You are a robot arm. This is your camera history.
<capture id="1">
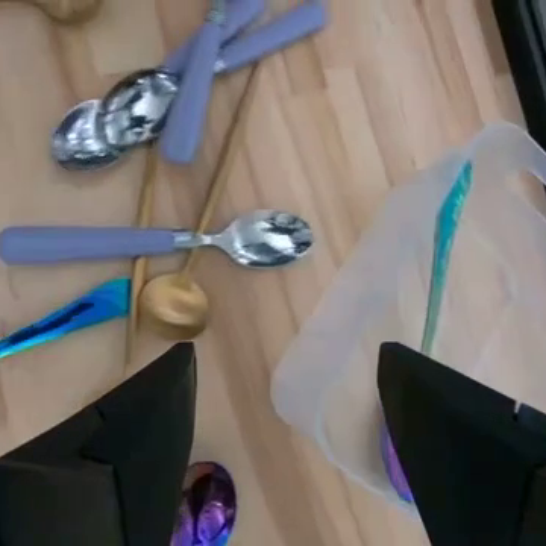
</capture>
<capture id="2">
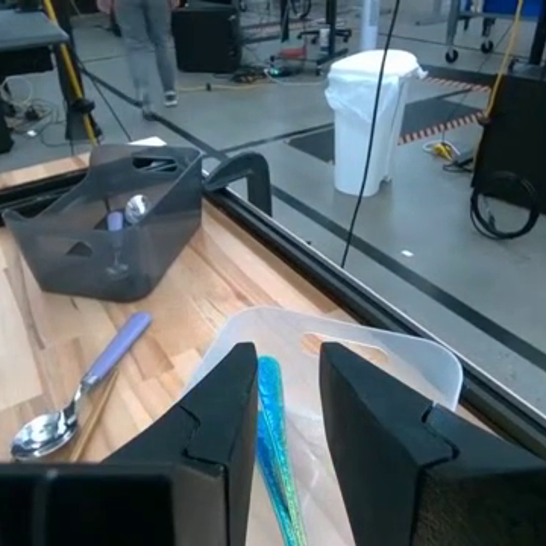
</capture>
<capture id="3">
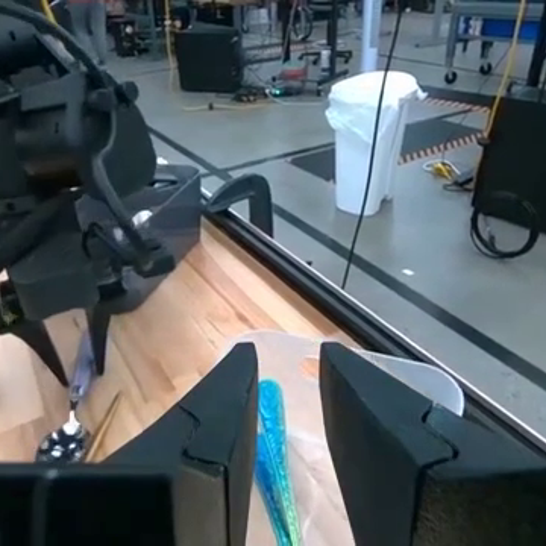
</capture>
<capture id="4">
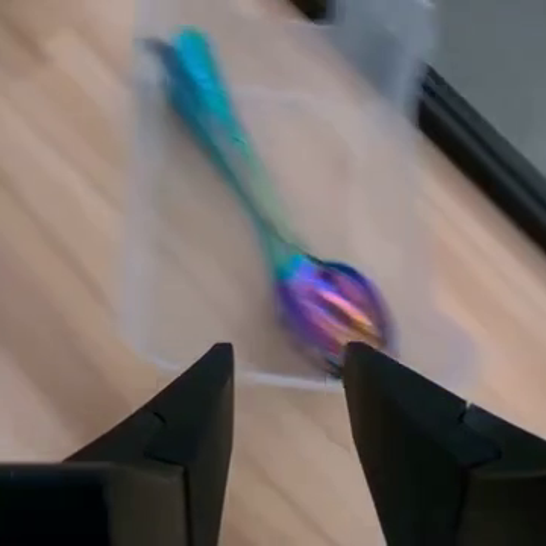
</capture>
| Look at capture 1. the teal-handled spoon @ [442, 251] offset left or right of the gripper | 0.118 m to the right |
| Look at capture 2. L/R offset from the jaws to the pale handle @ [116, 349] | 0.122 m to the left |
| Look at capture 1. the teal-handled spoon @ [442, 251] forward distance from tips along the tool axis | 0.221 m |
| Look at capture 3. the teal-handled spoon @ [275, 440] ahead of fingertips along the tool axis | 0.150 m |
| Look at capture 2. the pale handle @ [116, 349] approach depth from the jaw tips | 0.260 m |
